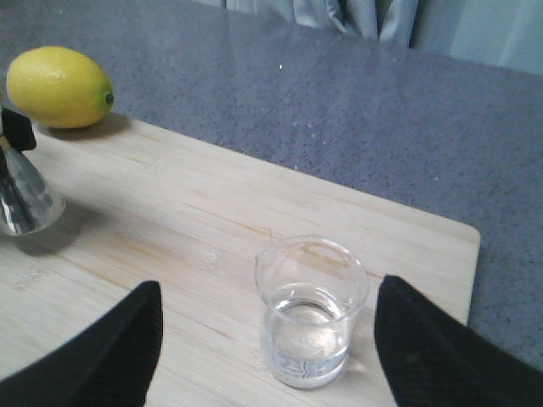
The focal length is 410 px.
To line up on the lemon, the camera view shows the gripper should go up.
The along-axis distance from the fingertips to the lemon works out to twenty-three centimetres.
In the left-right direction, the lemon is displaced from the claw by sixteen centimetres to the left.
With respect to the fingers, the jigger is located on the left.
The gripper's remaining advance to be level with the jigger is thirteen centimetres.
